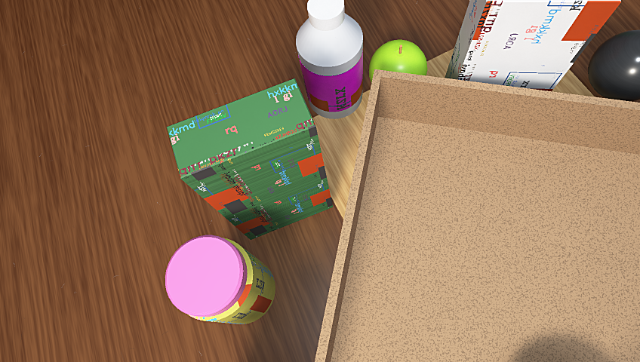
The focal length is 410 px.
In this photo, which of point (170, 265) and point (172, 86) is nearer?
point (170, 265)

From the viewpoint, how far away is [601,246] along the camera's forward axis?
36.9cm

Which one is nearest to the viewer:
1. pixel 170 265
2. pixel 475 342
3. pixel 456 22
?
pixel 170 265

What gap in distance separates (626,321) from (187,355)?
0.381 m

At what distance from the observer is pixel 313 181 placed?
0.328 metres

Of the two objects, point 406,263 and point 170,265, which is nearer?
point 170,265

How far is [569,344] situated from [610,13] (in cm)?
26.1

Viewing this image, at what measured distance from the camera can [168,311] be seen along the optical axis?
0.389m

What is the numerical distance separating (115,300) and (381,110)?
32.3cm

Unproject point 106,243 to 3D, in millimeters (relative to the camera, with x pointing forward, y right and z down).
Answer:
(419, -217, 63)

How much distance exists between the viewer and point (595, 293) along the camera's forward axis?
356 mm

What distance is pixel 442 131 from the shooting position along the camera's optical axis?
423 mm

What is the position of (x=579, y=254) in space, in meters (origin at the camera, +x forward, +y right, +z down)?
(0.368, 0.233, 0.066)

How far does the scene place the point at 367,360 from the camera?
354 mm

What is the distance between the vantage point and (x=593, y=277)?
36.0cm

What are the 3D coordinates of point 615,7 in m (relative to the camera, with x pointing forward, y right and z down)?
(0.285, 0.205, -0.121)

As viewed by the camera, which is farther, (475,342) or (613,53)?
(613,53)

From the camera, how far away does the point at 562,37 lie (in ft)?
1.040

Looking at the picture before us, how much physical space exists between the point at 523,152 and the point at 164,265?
0.372m

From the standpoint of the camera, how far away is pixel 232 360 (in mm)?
368

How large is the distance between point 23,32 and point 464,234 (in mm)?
592

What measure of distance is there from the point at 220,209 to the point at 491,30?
24.9 centimetres

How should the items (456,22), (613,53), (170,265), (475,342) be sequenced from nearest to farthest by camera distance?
(170,265)
(475,342)
(613,53)
(456,22)
